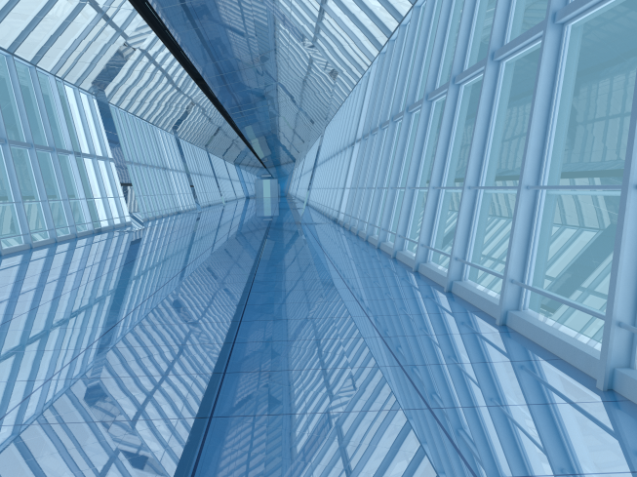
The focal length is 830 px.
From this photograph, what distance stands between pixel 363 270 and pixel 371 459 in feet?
24.0

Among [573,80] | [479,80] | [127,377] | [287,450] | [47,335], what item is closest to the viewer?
[287,450]

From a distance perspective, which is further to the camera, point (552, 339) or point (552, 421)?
point (552, 339)

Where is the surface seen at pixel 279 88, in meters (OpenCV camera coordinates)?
(-1.15, -4.31, 25.08)

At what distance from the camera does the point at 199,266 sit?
12.3m

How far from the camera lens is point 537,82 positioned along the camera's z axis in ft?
21.3

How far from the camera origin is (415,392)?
184 inches

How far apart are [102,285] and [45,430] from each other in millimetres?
6269

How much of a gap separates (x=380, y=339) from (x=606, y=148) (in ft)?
75.5

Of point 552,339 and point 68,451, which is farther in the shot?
point 552,339

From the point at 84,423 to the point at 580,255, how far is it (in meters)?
22.9

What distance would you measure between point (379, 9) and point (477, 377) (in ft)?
39.5

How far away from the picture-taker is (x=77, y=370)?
548 cm

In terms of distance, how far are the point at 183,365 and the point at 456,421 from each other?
1989 millimetres

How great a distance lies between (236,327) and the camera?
6904 mm

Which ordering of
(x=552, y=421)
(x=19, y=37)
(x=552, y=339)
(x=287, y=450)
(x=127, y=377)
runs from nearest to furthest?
(x=287, y=450), (x=552, y=421), (x=127, y=377), (x=552, y=339), (x=19, y=37)

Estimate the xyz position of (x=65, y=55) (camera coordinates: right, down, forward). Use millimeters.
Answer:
(-5750, -3928, 18431)

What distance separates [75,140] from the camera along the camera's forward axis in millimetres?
40894

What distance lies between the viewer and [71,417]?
4.38 metres

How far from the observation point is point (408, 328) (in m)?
6.59

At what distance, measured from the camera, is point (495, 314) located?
6.92 m

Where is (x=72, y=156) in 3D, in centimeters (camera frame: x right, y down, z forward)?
(-705, -219, 2415)

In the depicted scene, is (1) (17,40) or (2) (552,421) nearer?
(2) (552,421)
